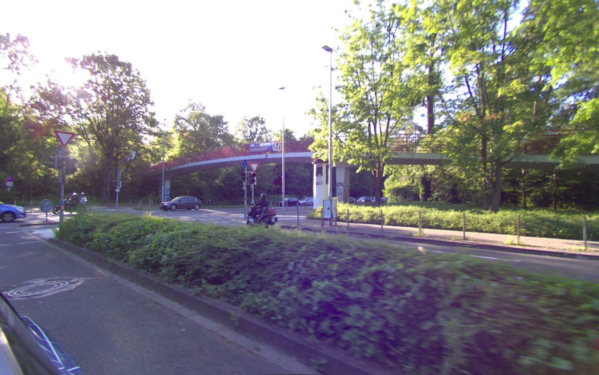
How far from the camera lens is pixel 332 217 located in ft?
48.9

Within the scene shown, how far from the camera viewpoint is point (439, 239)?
11143 millimetres

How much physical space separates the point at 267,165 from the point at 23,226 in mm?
22318

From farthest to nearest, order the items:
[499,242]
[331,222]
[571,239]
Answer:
[331,222], [571,239], [499,242]

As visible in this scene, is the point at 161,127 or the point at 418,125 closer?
the point at 418,125

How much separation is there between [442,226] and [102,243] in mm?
12761

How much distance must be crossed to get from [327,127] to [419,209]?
629 centimetres

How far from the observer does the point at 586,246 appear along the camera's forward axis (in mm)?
9395

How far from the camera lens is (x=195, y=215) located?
92.8ft

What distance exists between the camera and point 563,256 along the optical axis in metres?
8.38

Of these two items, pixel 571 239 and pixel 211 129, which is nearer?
pixel 571 239

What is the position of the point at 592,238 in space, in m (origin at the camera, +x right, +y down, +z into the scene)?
(8.20, 1.40, 8.56)

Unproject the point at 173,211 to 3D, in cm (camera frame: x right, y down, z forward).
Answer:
(-1162, 232, 2986)

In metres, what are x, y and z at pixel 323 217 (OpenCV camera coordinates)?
(1.70, 1.80, 18.59)

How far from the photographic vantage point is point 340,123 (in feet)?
55.4

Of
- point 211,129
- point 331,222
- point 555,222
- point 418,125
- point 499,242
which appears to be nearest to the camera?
point 499,242

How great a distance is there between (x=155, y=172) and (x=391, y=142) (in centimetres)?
4174

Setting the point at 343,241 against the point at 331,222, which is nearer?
the point at 343,241

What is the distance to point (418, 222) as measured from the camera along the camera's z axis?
14.4m

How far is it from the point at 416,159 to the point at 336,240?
1235cm

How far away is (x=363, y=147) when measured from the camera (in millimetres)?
20186

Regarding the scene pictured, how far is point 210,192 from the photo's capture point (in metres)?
46.9

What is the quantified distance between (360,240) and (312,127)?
9.51 m
